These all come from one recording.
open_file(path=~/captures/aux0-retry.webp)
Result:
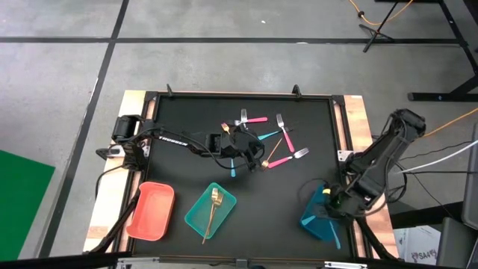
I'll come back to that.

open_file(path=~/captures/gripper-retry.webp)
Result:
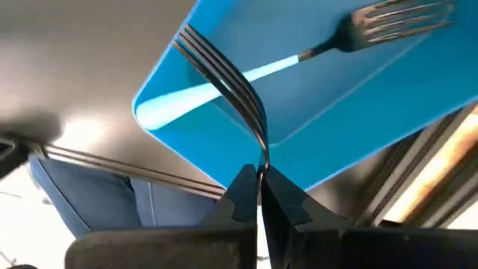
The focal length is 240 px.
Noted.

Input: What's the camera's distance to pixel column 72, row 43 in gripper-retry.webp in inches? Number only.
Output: 8.4
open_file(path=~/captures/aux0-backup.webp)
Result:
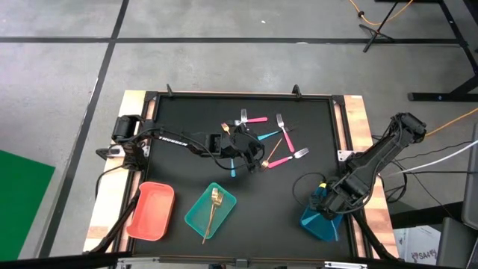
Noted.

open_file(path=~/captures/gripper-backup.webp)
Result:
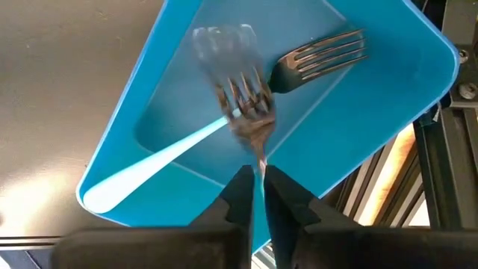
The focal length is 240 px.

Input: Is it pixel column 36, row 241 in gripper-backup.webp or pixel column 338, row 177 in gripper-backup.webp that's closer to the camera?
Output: pixel column 338, row 177 in gripper-backup.webp
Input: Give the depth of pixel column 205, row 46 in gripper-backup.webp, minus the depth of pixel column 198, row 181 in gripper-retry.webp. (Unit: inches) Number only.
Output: -5.0
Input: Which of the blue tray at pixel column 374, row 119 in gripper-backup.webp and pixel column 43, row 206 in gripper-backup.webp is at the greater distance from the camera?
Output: pixel column 43, row 206 in gripper-backup.webp
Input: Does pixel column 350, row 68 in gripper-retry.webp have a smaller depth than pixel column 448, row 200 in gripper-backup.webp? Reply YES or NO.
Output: NO
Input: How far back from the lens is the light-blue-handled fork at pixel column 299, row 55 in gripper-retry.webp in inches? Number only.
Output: 6.0
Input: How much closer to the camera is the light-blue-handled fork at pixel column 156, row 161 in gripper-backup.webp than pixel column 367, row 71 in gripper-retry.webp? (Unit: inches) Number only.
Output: 1.0
